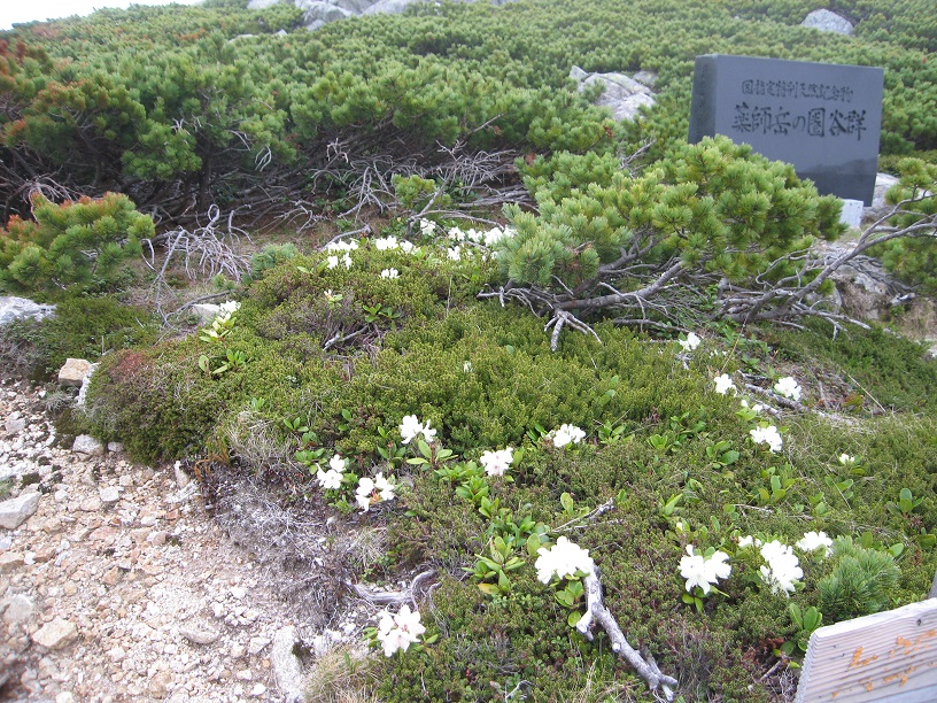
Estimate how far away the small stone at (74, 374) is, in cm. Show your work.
Endpoints: (58, 372), (89, 372)
Real size ~ 17.6 cm
Size in the image = 89 - 58 = 31 px
Focal length ~ 650 px
Distance = focal length * real size / size in the image = 650 * 17.6 / 31 = 369.0 cm
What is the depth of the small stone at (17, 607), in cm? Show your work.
Endpoints: (0, 609), (34, 609)
Real size ~ 13.3 cm
Size in the image = 34 - 0 = 34 px
Distance = focal length * real size / size in the image = 650 * 13.3 / 34 = 254.3 cm
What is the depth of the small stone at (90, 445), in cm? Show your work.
Endpoints: (73, 442), (104, 449)
Real size ~ 16.5 cm
Size in the image = sqrt((104 - 73)**2 + (449 - 442)**2) = 32 px
Distance = focal length * real size / size in the image = 650 * 16.5 / 32 = 335.2 cm
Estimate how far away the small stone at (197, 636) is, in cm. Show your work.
Endpoints: (180, 635), (220, 635)
Real size ~ 15.3 cm
Size in the image = 220 - 180 = 40 px
Distance = focal length * real size / size in the image = 650 * 15.3 / 40 = 248.6 cm
